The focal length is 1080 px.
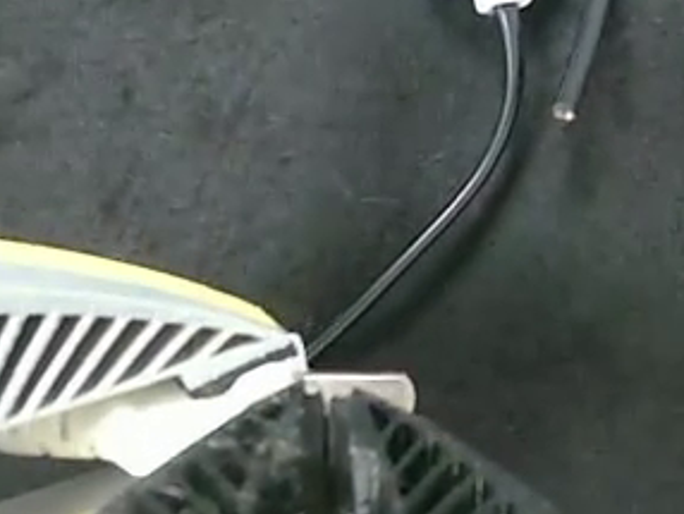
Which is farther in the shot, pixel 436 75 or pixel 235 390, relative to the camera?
pixel 436 75

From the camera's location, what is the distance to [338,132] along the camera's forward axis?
228 millimetres

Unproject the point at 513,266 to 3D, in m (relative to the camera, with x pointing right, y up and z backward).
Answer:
(0.036, -0.002, -0.224)

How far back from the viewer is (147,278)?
123mm

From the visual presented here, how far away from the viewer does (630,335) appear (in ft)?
0.730

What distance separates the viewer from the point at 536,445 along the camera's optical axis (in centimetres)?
22.3

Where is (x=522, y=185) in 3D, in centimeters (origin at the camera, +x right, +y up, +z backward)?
(3.8, 1.5, -22.5)

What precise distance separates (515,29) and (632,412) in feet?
0.271

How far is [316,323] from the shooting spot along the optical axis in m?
0.227

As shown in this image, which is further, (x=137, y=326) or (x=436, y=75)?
(x=436, y=75)

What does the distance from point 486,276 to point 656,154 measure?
0.044m

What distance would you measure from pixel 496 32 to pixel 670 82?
38 mm

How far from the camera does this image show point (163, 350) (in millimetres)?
124

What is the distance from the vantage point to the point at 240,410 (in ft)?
0.429

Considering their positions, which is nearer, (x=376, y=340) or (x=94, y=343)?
(x=94, y=343)

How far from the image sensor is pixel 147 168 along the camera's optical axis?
230 mm

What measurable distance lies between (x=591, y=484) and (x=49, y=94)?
0.140 m

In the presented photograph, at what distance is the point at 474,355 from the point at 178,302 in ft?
0.370

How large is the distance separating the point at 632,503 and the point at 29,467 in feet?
0.412

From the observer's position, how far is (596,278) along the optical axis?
0.732 ft

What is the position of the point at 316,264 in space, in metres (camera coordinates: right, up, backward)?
(-0.005, -0.002, -0.227)
